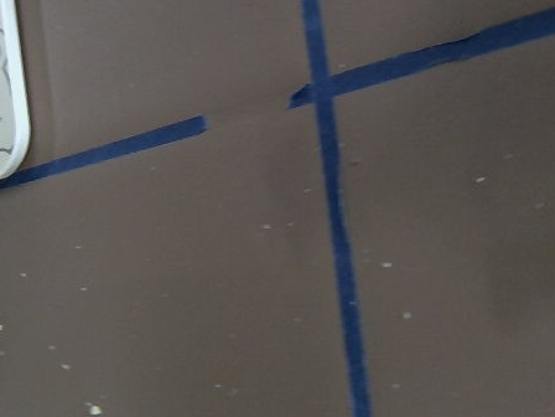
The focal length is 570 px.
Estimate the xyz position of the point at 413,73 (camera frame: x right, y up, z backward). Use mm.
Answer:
(58, 58, -247)

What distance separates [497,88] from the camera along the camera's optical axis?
230 millimetres

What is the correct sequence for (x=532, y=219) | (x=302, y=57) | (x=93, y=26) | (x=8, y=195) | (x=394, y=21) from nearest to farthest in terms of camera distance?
(x=532, y=219)
(x=394, y=21)
(x=302, y=57)
(x=93, y=26)
(x=8, y=195)

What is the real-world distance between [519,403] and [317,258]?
104 mm

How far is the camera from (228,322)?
308 millimetres

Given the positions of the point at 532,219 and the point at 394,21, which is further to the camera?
the point at 394,21

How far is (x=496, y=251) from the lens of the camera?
23.3cm

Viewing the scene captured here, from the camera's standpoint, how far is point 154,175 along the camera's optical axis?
332 millimetres

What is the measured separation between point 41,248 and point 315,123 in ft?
0.744

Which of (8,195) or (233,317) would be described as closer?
(233,317)

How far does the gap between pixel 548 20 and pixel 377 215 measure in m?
0.103

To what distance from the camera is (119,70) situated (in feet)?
1.126

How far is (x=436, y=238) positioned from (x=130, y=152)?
0.619ft

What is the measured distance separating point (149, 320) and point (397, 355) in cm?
15.3

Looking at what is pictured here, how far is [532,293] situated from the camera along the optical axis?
227mm

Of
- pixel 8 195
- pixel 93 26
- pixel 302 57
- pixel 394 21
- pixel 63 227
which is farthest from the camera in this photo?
pixel 8 195

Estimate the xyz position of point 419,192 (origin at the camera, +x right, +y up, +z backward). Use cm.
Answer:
(6.1, 0.7, -24.8)

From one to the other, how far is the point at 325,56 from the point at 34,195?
0.237m

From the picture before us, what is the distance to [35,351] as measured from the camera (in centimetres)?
40.1

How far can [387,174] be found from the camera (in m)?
0.256

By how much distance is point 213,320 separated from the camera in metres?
0.314

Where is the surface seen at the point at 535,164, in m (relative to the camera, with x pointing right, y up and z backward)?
(0.100, 0.017, -0.224)

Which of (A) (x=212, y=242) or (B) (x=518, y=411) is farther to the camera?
(A) (x=212, y=242)
